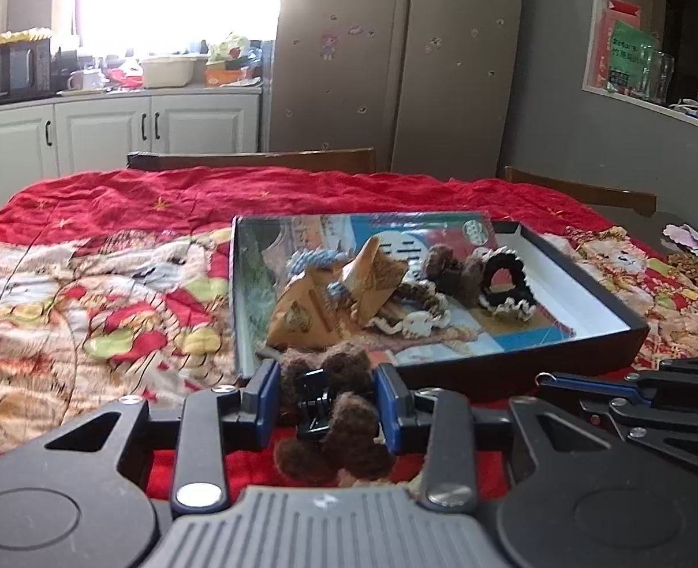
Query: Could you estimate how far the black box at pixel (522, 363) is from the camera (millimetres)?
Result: The depth is 254 mm.
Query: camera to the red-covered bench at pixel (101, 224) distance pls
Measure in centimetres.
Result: Its depth is about 42 cm.
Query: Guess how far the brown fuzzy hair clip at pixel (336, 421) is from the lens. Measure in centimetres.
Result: That's 13 cm.
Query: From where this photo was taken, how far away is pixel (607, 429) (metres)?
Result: Roughly 0.15 m from the viewpoint.
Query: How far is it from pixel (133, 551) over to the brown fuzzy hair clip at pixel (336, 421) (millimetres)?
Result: I get 91 mm.
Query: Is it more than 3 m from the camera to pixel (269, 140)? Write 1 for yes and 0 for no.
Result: 0
